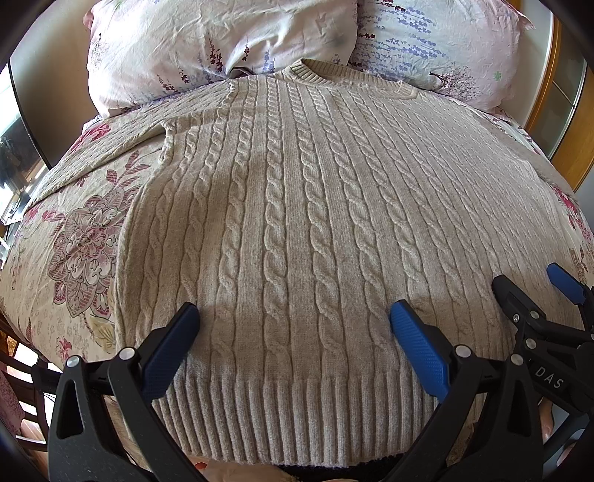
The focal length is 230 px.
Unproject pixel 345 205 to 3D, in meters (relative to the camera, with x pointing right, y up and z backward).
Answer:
(0.032, 0.023, -0.143)

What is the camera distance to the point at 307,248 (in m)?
0.127

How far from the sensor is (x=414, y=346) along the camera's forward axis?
7.8 cm

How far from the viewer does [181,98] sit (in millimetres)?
274

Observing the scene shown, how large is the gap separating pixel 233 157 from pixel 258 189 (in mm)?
43

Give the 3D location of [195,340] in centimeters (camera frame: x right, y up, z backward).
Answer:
(-5.0, -4.9, -9.8)

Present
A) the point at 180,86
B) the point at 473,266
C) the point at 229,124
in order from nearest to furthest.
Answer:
the point at 473,266 → the point at 229,124 → the point at 180,86

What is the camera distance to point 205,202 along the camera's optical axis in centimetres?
14.1

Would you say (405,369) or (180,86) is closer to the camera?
(405,369)

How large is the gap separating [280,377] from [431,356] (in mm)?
65

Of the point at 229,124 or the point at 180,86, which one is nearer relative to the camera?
the point at 229,124

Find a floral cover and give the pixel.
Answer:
(78, 245)

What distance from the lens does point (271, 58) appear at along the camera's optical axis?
0.278 m

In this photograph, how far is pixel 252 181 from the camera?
0.157m

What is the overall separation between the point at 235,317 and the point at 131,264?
7.2 centimetres

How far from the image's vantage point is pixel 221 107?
221 mm

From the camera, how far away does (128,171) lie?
188mm

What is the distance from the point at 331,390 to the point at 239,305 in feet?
0.198

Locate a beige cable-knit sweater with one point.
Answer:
(304, 223)
